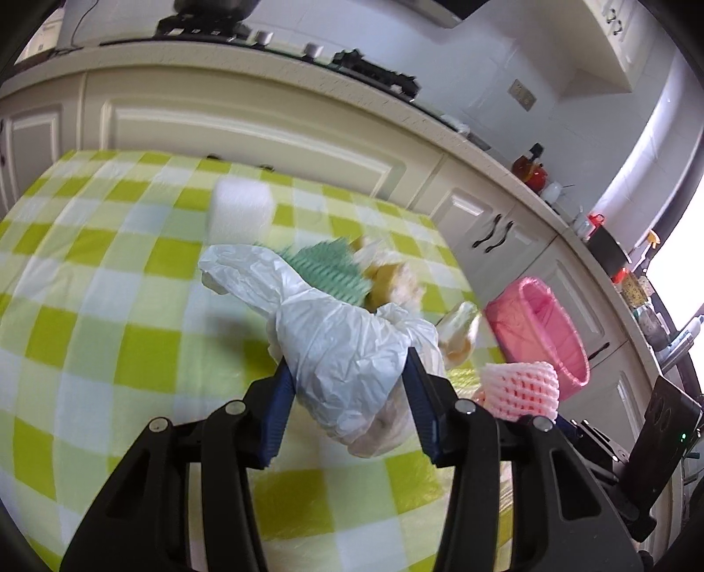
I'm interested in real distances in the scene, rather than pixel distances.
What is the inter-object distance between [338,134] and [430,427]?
1.538ft

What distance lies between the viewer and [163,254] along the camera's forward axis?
234mm

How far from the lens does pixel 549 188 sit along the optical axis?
0.855m

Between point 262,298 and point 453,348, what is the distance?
255mm

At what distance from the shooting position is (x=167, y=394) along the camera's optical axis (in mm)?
160

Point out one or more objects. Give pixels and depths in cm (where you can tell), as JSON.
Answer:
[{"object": "green-checked table", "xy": [110, 308]}, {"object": "crumpled white plastic bag", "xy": [335, 335], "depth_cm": 9.7}]

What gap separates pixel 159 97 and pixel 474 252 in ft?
2.782

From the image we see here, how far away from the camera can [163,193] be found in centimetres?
28.6

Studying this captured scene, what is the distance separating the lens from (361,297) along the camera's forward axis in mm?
215

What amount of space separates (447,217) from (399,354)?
591 mm

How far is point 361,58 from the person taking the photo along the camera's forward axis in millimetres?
455

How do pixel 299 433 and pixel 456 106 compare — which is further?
pixel 456 106

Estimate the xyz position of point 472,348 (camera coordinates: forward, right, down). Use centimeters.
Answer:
(27.5, 13.5, 6.5)

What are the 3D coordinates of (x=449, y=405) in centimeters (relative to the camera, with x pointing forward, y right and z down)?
(7.9, 3.2, 3.8)

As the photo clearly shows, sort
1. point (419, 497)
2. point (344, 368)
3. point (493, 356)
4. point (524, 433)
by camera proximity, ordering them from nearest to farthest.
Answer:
point (524, 433)
point (344, 368)
point (419, 497)
point (493, 356)

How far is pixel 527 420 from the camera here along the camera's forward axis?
2.63 inches

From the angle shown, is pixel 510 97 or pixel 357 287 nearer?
pixel 357 287

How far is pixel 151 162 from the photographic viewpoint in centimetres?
31.5
